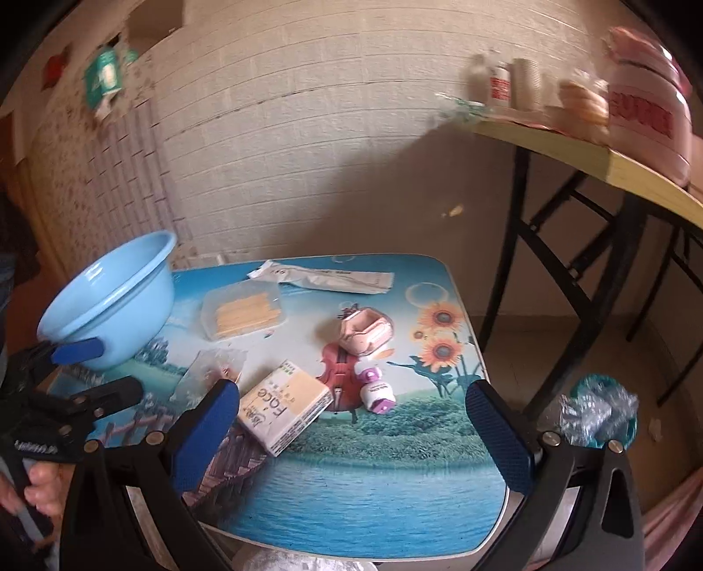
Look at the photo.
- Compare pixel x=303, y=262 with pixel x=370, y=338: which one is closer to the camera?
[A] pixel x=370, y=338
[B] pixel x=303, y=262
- A
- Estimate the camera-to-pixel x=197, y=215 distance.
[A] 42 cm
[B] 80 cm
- B
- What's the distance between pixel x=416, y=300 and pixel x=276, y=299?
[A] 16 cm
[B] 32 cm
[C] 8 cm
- A
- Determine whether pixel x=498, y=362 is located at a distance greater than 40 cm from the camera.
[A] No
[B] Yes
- B
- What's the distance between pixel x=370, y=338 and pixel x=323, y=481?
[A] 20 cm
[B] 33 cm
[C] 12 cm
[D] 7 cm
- C
